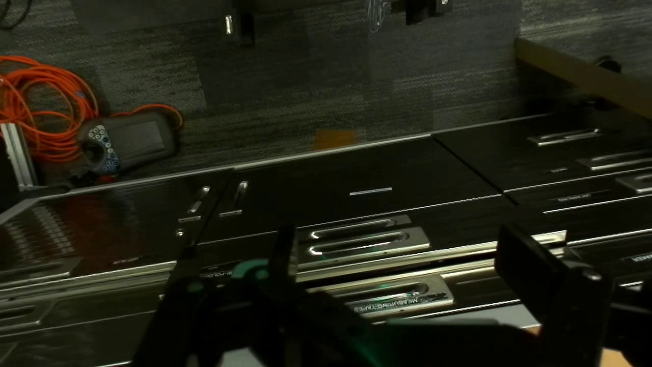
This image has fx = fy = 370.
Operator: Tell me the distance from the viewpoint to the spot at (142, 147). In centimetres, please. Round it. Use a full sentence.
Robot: In camera coordinates, the spot at (142, 147) has a depth of 119 cm.
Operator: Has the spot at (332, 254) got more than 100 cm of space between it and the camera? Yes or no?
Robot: No.
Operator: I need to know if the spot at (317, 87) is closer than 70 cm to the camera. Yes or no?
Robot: No.
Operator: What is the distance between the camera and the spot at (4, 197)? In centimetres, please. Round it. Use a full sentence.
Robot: The spot at (4, 197) appears at a camera distance of 116 cm.
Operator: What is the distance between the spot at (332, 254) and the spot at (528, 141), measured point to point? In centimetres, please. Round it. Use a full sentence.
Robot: Going straight from the spot at (332, 254) to the spot at (528, 141) covers 60 cm.
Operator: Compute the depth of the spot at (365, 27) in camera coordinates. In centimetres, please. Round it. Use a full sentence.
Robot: The scene depth at the spot at (365, 27) is 110 cm.
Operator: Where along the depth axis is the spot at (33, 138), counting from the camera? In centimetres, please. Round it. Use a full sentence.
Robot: The spot at (33, 138) is at a depth of 118 cm.
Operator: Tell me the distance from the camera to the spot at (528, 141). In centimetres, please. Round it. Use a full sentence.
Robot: The camera is separated from the spot at (528, 141) by 90 cm.
